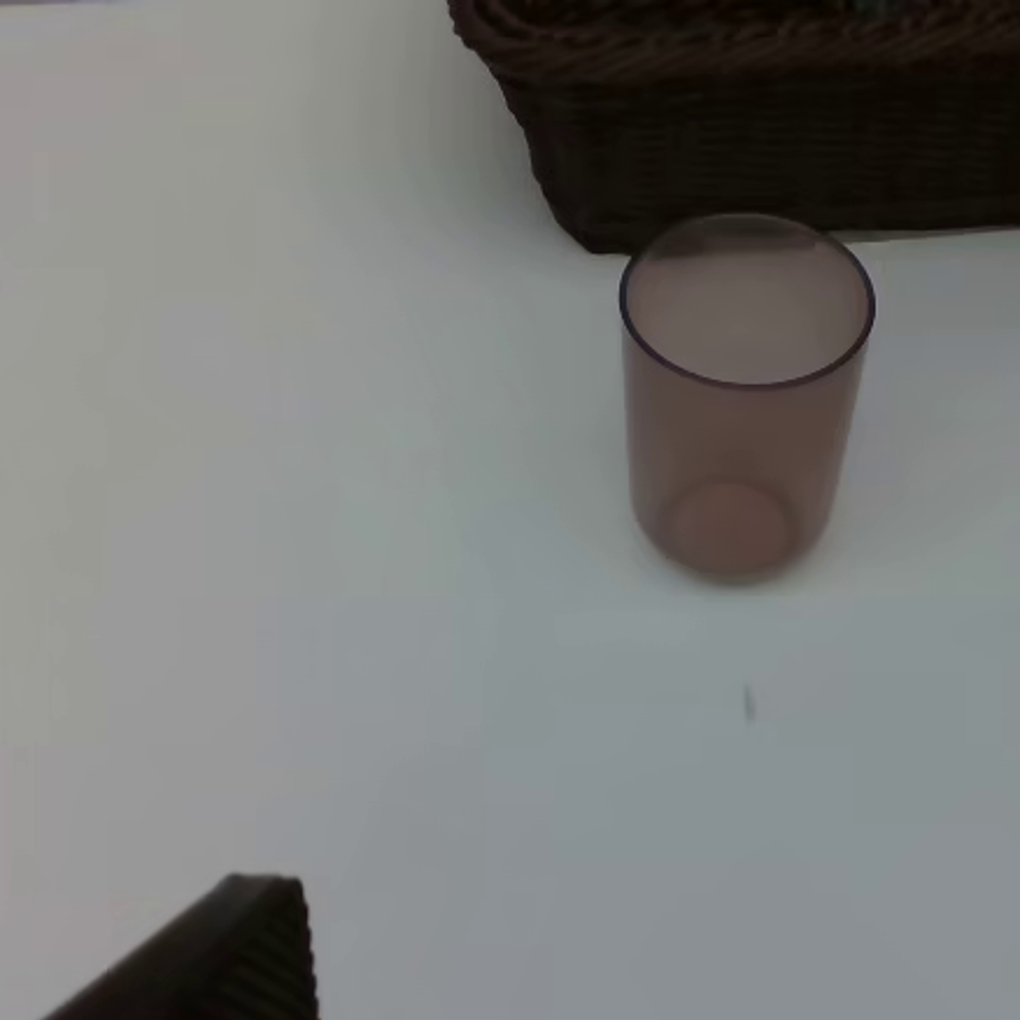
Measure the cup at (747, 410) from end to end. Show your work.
True size ≈ 10.6 cm
Opposite edges: (747, 215), (747, 578)
Apparent size = 578 − 215 = 363 px
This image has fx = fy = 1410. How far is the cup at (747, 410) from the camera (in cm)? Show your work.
Distance = focal length × true size / apparent size = 1410 × 10.6 / 363 = 41.2 cm
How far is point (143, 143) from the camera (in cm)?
54.7
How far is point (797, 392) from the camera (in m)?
0.354
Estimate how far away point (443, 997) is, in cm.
35.2
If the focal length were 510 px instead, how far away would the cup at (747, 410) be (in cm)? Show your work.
Distance = focal length × true size / apparent size = 510 × 10.6 / 363 = 14.9 cm
